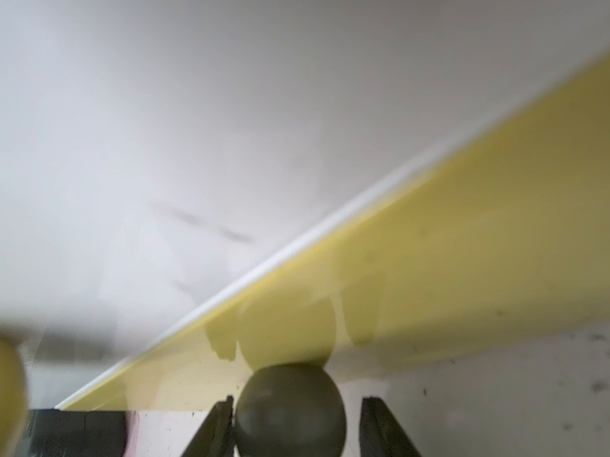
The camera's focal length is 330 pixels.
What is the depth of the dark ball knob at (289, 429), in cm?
8.0
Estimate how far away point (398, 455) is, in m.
0.07
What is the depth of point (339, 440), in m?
0.08
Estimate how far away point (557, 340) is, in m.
0.08
